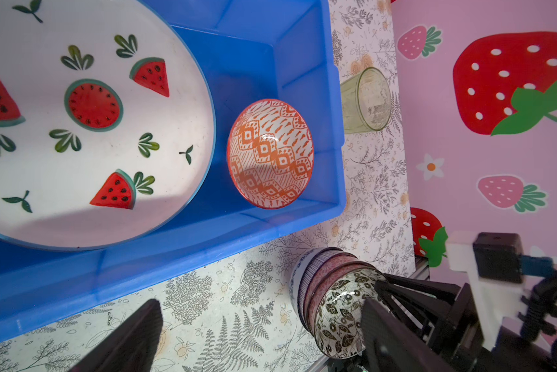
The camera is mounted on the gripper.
Input: So the gripper's too close to the watermelon plate @ (x=77, y=116) — which way should it move in the image, up or down?
Output: Down.
Input: which direction does the watermelon plate @ (x=77, y=116) need to be dragged to reach the green tumbler, right or left?
Output: Right.
Input: If the watermelon plate @ (x=77, y=116) is the reference, is the orange-red bowl @ (x=271, y=154) closer to the camera or farther away?
Output: Farther.
Input: what side of the orange-red bowl @ (x=271, y=154) is the gripper on, horizontally speaking, in this image?
Output: Left.
Input: Regarding the picture, is the orange-red bowl @ (x=271, y=154) down or up from the green tumbler?
Output: Down.
Input: Would the fingertips undershoot the green tumbler if the gripper advanced 20 cm?
Output: Yes.
